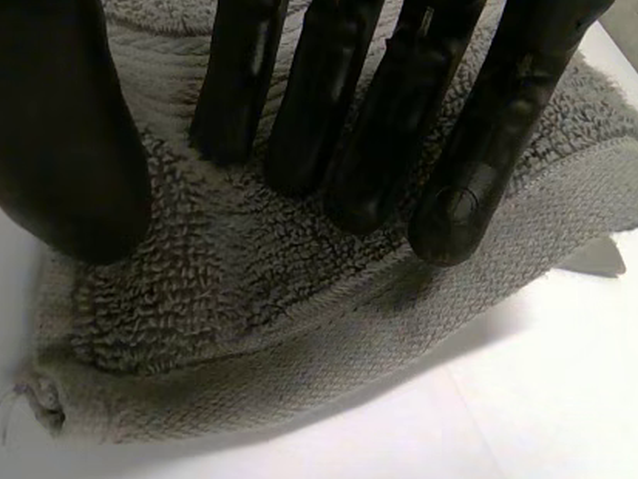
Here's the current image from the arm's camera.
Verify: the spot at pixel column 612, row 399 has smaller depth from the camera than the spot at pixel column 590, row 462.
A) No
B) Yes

A) No

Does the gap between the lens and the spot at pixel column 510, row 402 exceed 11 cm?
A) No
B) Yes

B) Yes

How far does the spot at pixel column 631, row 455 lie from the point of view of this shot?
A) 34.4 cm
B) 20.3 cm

B) 20.3 cm

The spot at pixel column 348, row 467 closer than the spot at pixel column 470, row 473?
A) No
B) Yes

B) Yes

